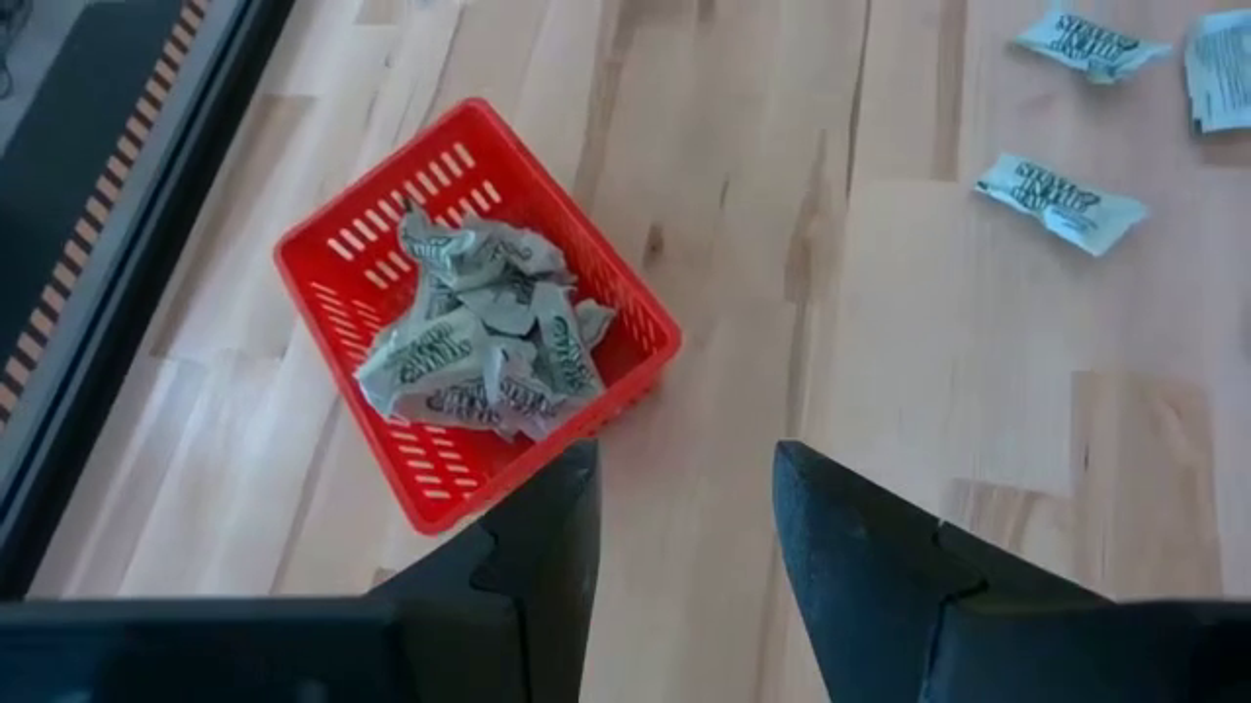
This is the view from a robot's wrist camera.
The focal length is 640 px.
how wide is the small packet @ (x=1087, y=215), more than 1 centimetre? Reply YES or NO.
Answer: YES
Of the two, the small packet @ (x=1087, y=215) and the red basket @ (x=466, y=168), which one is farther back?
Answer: the red basket
